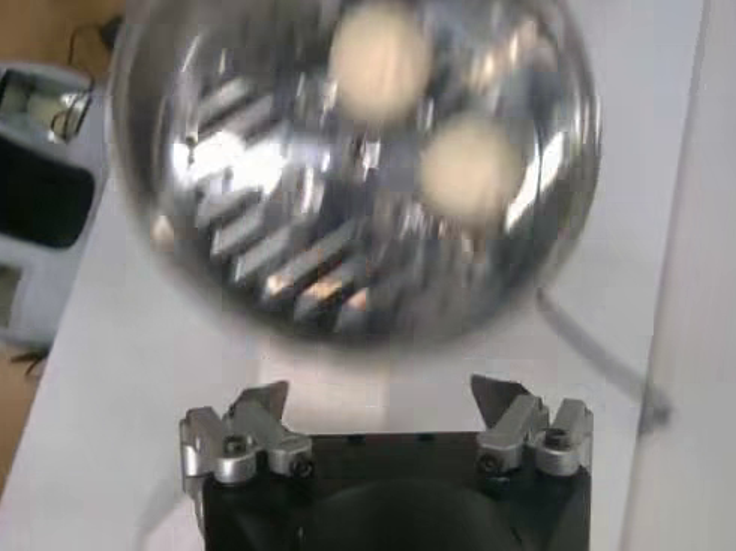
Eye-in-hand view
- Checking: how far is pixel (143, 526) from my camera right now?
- 0.448 m
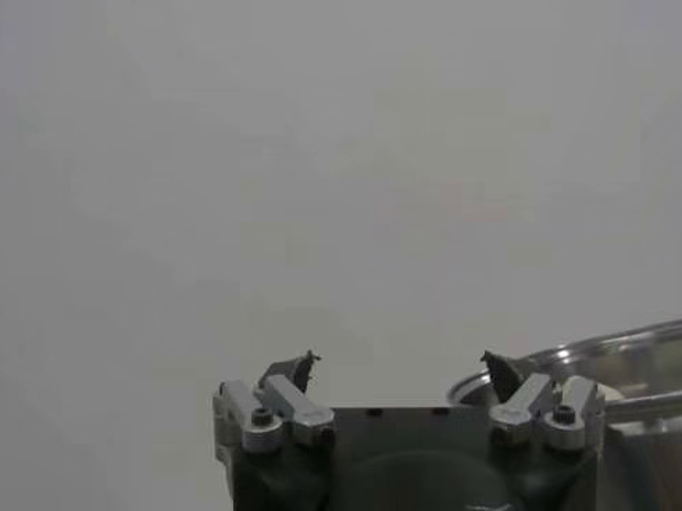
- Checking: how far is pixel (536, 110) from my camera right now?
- 0.741 m
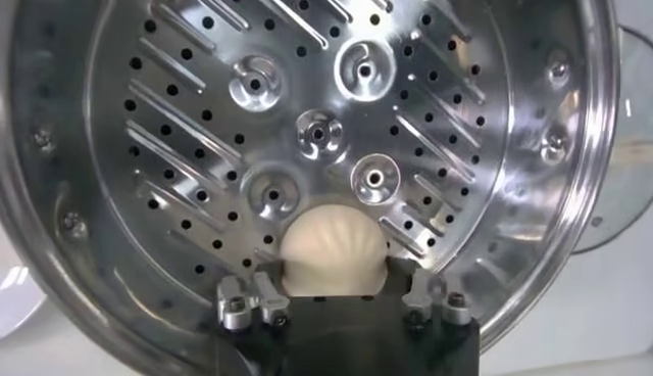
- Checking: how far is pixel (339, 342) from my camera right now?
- 0.130 m
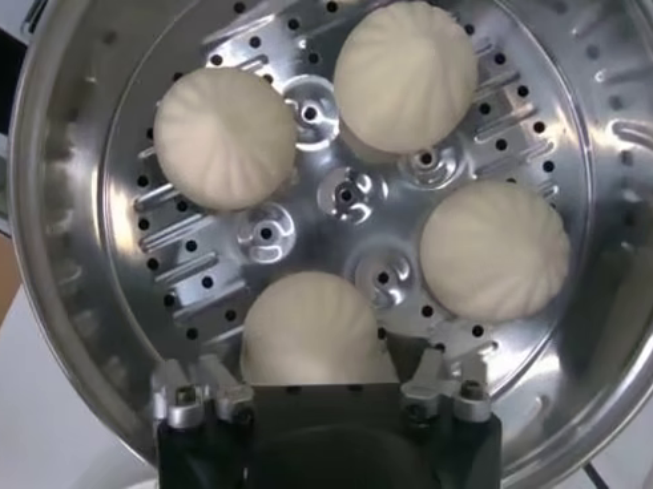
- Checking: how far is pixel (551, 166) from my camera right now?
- 0.262 m
